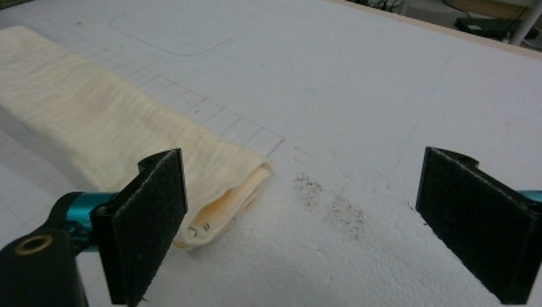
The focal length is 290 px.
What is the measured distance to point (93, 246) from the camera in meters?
0.067

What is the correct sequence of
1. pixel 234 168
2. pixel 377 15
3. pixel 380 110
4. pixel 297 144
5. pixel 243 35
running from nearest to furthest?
1. pixel 234 168
2. pixel 297 144
3. pixel 380 110
4. pixel 243 35
5. pixel 377 15

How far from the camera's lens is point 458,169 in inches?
3.16

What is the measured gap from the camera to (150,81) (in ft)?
0.841

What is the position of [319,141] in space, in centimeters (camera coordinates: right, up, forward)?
(3.5, 0.9, 21.1)

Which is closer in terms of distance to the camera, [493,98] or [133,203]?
[133,203]

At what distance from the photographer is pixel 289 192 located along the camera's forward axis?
180 mm

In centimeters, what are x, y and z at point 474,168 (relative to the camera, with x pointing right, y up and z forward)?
(5.5, -0.4, 7.9)

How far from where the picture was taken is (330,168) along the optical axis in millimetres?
194

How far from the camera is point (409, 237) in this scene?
0.530 feet

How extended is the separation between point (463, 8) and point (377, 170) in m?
2.495

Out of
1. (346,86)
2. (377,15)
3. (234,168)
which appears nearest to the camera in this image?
(234,168)

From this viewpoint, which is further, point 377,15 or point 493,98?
point 377,15

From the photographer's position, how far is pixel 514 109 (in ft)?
0.803

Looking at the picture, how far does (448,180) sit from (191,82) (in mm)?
222

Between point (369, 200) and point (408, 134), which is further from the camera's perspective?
point (408, 134)

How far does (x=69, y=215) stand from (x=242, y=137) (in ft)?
0.479

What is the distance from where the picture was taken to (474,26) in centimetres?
180.5

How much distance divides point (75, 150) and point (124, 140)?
0.028 meters

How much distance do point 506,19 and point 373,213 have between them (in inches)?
94.36

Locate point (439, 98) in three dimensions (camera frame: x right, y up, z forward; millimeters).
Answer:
(146, 48, 252)

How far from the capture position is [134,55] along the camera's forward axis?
285 millimetres

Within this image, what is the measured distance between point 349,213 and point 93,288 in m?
0.138
